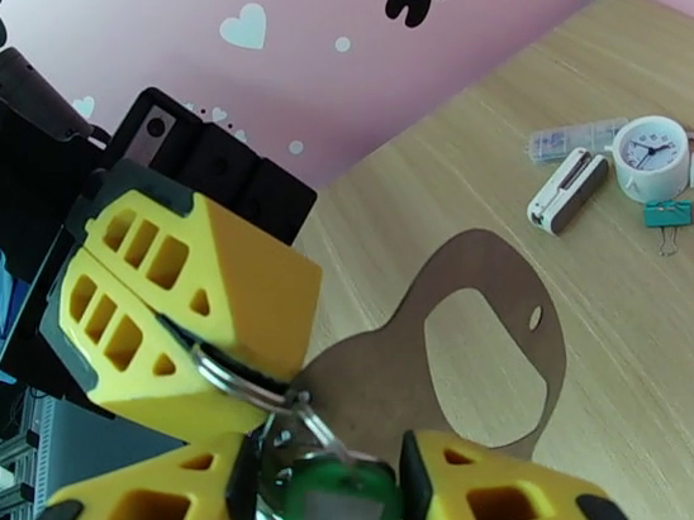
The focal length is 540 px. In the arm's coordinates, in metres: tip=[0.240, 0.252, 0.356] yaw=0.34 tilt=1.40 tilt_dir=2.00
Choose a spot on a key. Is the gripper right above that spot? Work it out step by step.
Key: pixel (334, 514)
Spot straight below the gripper: (334, 454)
Gap right in the image ≈ 0.000 m
Gap up in the image ≈ -0.013 m
Image right, in the arm's axes = (cos(yaw), sin(yaw)) = (cos(0.34), sin(0.34)) = (0.943, 0.333)
Image up, in the arm's axes = (-sin(yaw), cos(yaw)) = (-0.333, 0.943)
Move = gap right × image right + gap up × image up = 0.000 × (0.943, 0.333) + (-0.013) × (-0.333, 0.943) = (0.004, -0.012) m
Goal = tip + move = (0.240, 0.252) + (0.004, -0.012) = (0.244, 0.240) m
Length of the move = √(0.004² + (-0.012)²) = 0.013 m
Lined up (within 0.02 m)? 0.013 < 0.02, so yes
